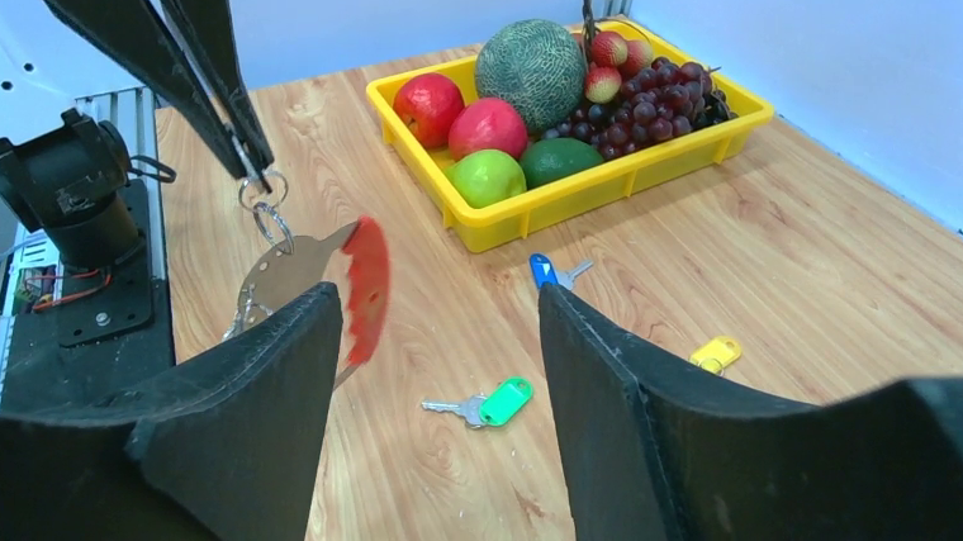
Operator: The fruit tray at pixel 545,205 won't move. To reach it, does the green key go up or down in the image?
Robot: up
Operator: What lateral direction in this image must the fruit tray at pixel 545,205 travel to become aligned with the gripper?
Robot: left
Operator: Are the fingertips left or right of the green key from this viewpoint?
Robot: left
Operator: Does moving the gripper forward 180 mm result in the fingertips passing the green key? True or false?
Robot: true
